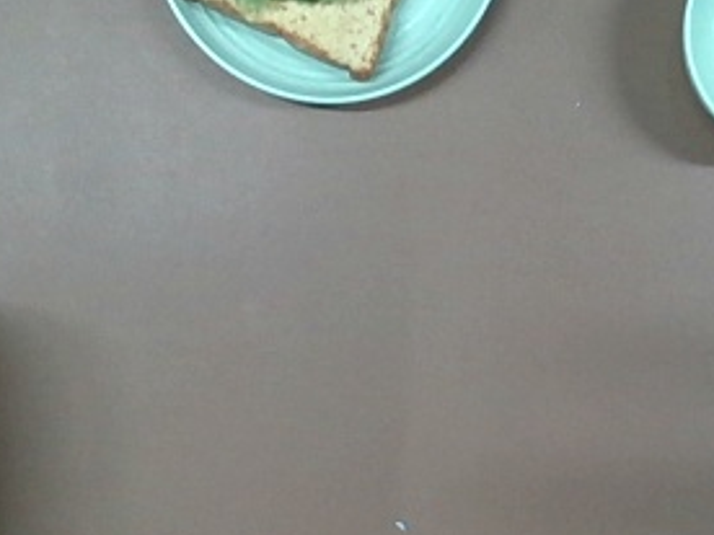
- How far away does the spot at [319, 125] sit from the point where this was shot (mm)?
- 599 millimetres
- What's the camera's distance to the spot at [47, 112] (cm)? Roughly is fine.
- 61 centimetres
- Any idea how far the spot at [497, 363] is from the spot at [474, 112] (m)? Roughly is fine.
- 0.15 metres
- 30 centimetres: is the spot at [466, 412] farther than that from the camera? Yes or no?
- yes
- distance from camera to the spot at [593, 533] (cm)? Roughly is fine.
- 60 centimetres
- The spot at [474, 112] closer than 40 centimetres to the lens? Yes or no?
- no
